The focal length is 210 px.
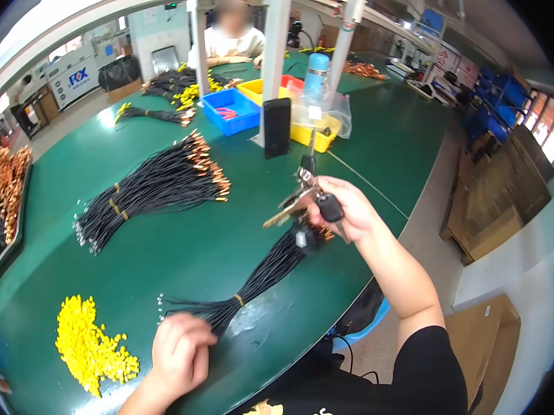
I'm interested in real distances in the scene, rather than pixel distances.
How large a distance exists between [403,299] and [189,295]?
1.271 feet

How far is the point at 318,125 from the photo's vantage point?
23.51 inches

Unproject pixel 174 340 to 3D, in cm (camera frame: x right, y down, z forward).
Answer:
(-10.7, 14.0, 17.1)

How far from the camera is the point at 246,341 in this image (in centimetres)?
31.5

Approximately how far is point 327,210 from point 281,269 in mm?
164

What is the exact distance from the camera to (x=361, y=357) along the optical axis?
904 mm

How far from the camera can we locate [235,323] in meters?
0.327

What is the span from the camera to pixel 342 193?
0.272 meters

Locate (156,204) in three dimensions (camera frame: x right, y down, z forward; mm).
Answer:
(-286, -10, 445)

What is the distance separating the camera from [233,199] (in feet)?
1.577

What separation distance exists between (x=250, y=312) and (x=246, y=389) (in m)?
0.150

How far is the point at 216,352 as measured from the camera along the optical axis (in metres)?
0.296

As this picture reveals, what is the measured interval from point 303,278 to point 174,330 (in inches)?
10.57

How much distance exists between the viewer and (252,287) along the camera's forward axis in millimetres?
352

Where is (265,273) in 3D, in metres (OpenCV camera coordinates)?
(-0.020, 0.117, 0.366)

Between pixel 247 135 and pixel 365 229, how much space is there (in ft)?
1.547

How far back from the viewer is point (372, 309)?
0.604 m

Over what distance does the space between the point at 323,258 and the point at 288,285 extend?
0.305 feet
